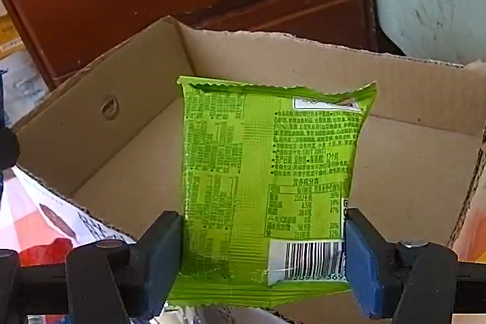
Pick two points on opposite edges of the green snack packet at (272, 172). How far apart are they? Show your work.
Real size ≈ 6.5 cm
Edge pixels: (266, 308), (277, 87)
Size in pixels = √((277 − 266)² + (308 − 87)²) = 221 px
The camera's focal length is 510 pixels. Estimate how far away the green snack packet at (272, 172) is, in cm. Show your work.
Distance = focal length × real size / size in pixels = 510 × 6.5 / 221 = 15.0 cm
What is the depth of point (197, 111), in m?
0.152
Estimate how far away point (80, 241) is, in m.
0.316
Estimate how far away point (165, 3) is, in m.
0.595
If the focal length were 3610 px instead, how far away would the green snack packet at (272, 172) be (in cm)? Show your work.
Distance = focal length × real size / size in pixels = 3610 × 6.5 / 221 = 106.2 cm
